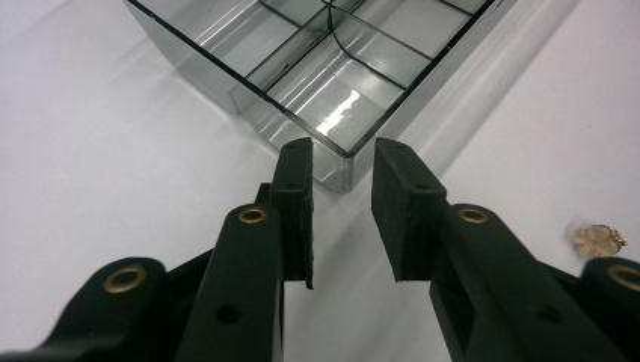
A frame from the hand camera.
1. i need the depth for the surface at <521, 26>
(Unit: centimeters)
16.6cm.
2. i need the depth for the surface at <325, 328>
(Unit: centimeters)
11.9cm.
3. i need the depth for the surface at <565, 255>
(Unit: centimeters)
12.2cm.
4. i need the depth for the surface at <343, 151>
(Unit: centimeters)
9.6cm.
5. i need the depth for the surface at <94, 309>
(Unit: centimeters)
5.0cm.
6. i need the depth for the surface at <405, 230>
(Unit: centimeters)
8.0cm.
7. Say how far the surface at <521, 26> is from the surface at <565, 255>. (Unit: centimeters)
11.6cm.
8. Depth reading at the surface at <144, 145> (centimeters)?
15.7cm.
